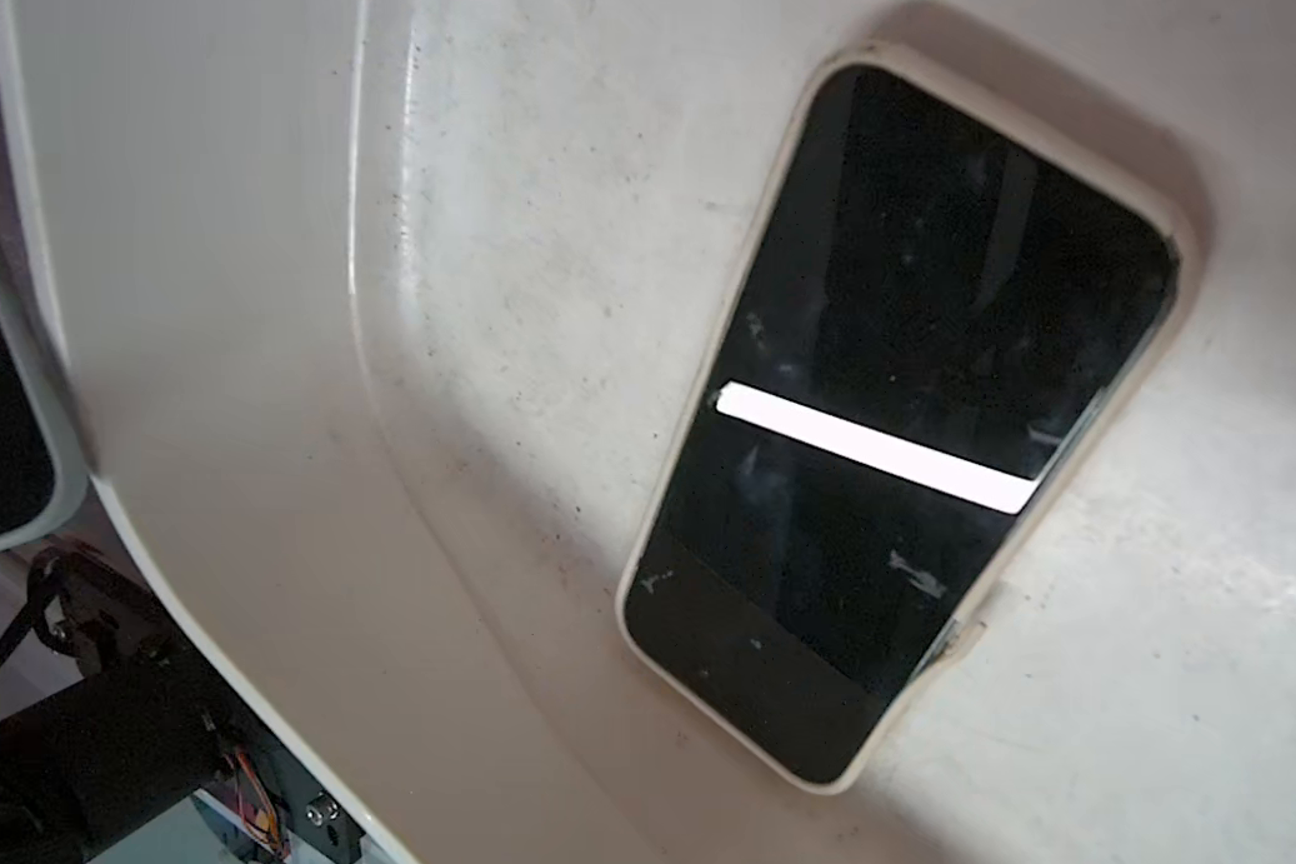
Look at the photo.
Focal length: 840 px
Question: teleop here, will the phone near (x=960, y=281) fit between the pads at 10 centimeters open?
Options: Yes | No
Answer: Yes

